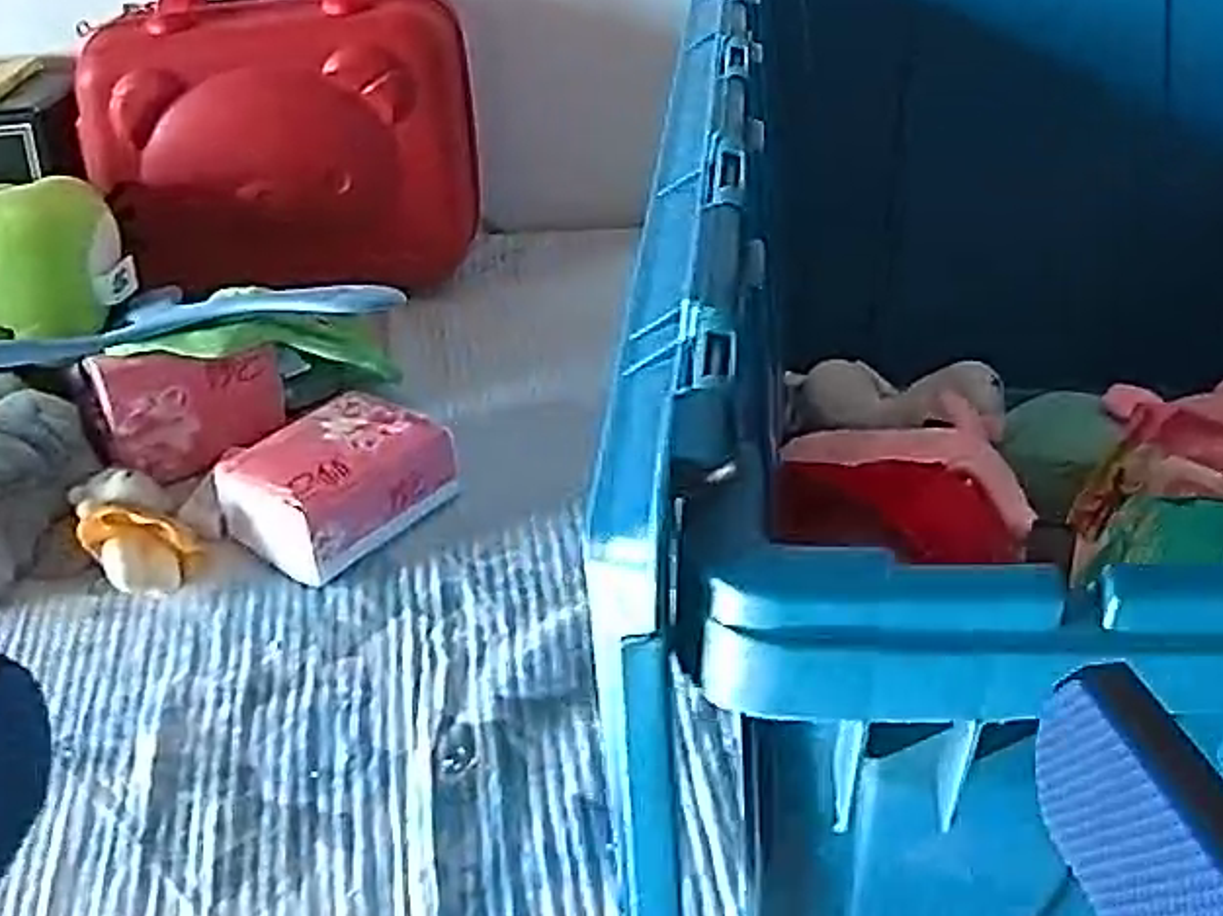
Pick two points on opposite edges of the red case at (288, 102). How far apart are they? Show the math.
True span ≈ 29.5 cm
Endpoints: (79, 110), (469, 96)
Apparent span = √((469 - 79)² + (110 - 96)²) = 390 px
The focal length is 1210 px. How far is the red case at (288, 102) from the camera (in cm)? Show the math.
Depth = focal length × true span / apparent span = 1210 × 29.5 / 390 = 91.5 cm
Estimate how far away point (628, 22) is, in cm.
98.7
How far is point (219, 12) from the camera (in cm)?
85.7
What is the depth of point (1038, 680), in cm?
20.8
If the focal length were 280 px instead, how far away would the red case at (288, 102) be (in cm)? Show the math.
Depth = focal length × true span / apparent span = 280 × 29.5 / 390 = 21.2 cm
